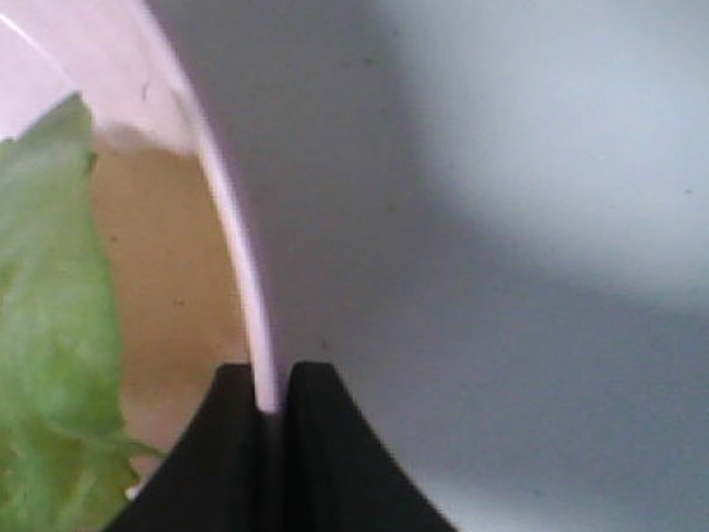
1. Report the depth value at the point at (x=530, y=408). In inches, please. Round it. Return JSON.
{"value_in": 7}
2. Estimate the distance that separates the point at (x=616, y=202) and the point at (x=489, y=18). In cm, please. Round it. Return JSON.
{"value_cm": 5}
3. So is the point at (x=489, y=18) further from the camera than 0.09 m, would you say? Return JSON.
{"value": true}
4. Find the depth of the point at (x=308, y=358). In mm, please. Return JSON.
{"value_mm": 196}
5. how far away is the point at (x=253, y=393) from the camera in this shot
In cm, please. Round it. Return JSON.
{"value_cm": 11}
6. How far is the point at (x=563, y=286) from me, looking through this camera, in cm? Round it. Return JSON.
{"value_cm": 18}
